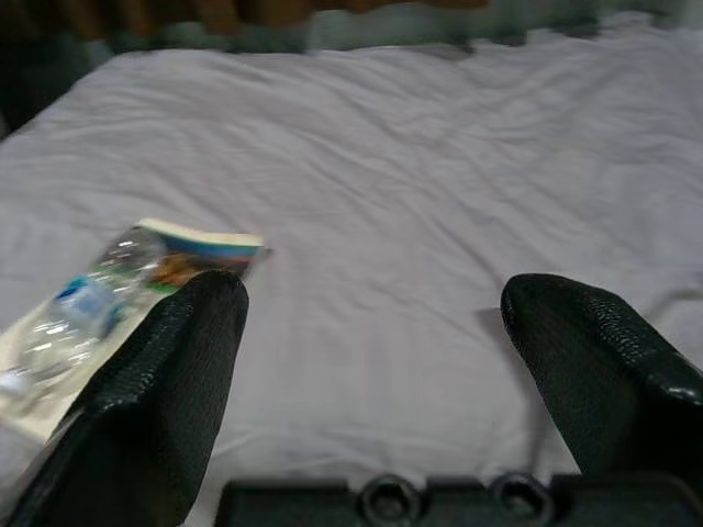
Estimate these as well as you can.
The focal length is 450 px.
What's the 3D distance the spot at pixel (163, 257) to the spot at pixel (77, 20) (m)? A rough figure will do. About 0.76 meters, straight-line.
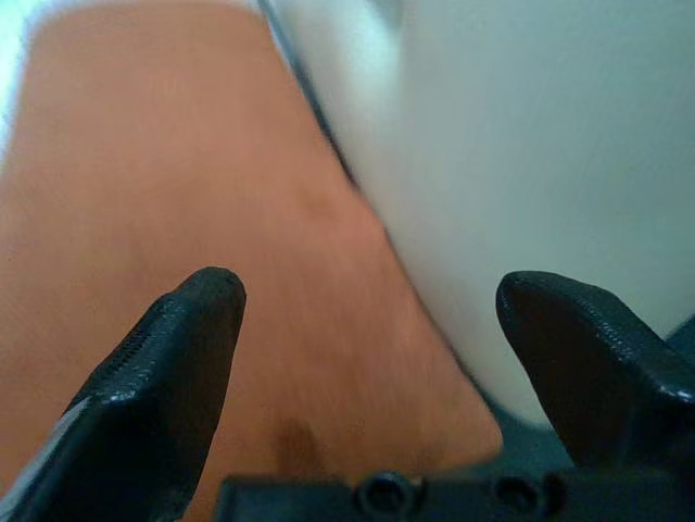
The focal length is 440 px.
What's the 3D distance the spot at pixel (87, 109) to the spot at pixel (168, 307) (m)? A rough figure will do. About 0.23 meters, straight-line.
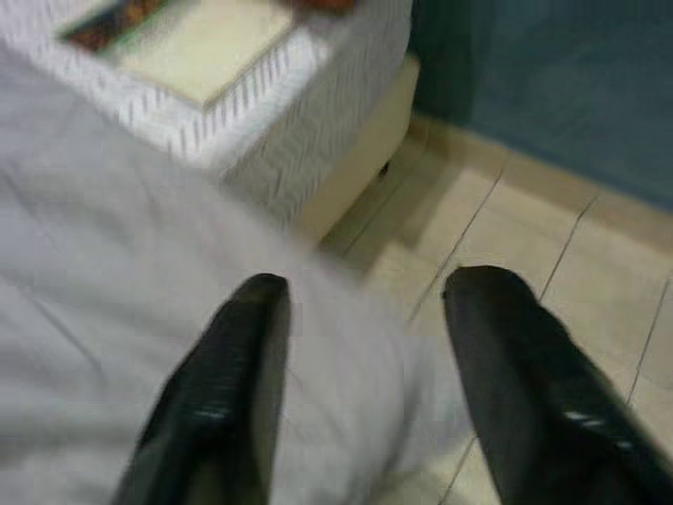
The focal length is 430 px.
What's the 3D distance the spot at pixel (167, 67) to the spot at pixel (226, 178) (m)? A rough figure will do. About 0.15 meters, straight-line.
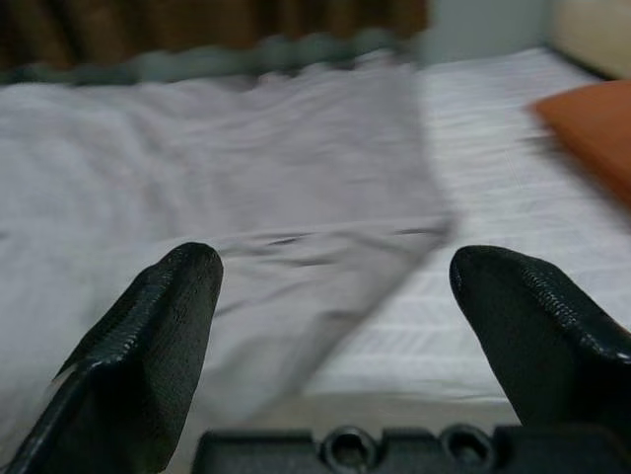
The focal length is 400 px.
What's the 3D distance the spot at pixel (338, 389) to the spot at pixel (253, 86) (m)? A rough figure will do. About 0.85 meters, straight-line.
